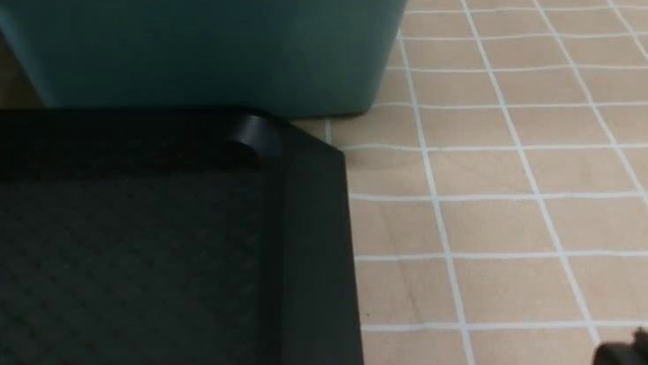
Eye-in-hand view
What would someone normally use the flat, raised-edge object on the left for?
Holding or carrying items
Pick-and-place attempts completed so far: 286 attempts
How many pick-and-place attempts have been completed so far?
So far, 286 attempts have been completed.
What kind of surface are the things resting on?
A tan surface with a white grid pattern
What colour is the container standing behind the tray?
The container is a dark teal green.
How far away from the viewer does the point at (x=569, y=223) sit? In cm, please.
Roughly 36.9 cm.
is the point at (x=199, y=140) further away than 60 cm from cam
No.
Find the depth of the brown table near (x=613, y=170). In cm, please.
Roughly 40.3 cm.
